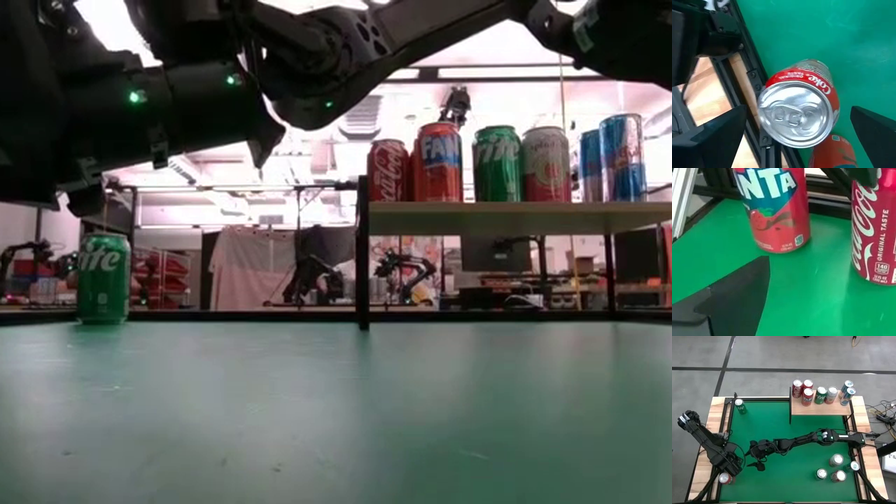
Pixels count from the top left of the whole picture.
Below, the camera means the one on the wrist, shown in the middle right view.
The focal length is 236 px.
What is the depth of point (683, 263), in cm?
25.7
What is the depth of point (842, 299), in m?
0.21
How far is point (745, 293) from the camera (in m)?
0.08
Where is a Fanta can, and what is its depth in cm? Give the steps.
Location: (770, 185)
Edges: (740, 191), (805, 184)
Size in the image = √((805 - 740)² + (191 - 184)²) = 65 px
Physical size ≈ 5.9 cm
Distance from the camera = focal length · physical size / size in the image = 236 · 5.9 / 65 = 21.4 cm
